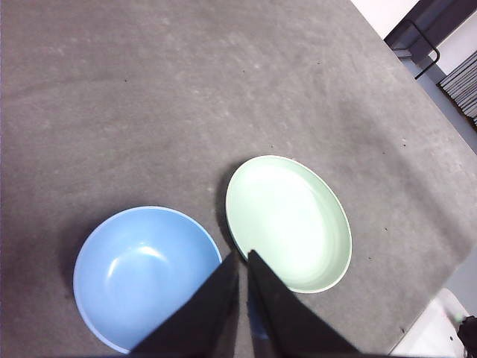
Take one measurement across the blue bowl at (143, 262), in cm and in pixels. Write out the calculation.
Actual size ≈ 13.4 cm
Opposite edges: (82, 316), (192, 219)
Size in pixels = sqrt((192 - 82)^2 + (316 - 219)^2) = 147 px
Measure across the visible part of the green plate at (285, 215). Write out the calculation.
Actual size ≈ 19.7 cm
Opposite edges: (230, 182), (349, 261)
Size in pixels = sqrt((349 - 230)^2 + (261 - 182)^2) = 143 px
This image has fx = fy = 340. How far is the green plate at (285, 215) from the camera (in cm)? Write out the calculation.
Distance = focal length * actual size / size in pixels = 340 * 19.7 / 143 = 46.8 cm
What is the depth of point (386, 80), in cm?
87.3
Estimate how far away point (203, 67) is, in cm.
57.2
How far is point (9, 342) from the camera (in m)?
0.28
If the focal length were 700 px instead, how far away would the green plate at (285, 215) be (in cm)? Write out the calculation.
Distance = focal length * actual size / size in pixels = 700 * 19.7 / 143 = 96.4 cm
